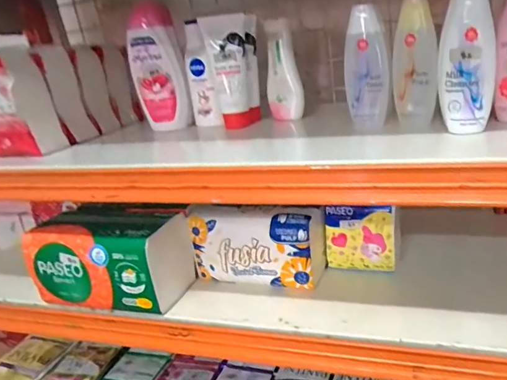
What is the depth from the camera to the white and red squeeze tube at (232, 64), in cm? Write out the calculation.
Opposite edges: (226, 14), (239, 128)
Real size parallel to the image plane ≈ 16.4 cm
Size in pixels = sqrt((239 - 226)^2 + (128 - 14)^2) = 115 px
Focal length ≈ 400 px
Depth = focal length * real size / size in pixels = 400 * 16.4 / 115 = 57.0 cm
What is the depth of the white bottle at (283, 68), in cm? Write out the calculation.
Opposite edges: (278, 18), (288, 120)
Real size parallel to the image plane ≈ 14.7 cm
Size in pixels = sqrt((288 - 278)^2 + (120 - 18)^2) = 102 px
Depth = focal length * real size / size in pixels = 400 * 14.7 / 102 = 57.6 cm
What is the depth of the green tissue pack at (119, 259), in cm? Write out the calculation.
Opposite edges: (23, 259), (195, 261)
Real size parallel to the image plane ≈ 23.6 cm
Size in pixels = sqrt((195 - 23)^2 + (261 - 259)^2) = 172 px
Depth = focal length * real size / size in pixels = 400 * 23.6 / 172 = 54.9 cm
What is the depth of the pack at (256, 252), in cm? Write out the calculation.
Opposite edges: (192, 244), (325, 247)
Real size parallel to the image plane ≈ 18.2 cm
Size in pixels = sqrt((325 - 192)^2 + (247 - 244)^2) = 133 px
Depth = focal length * real size / size in pixels = 400 * 18.2 / 133 = 54.7 cm
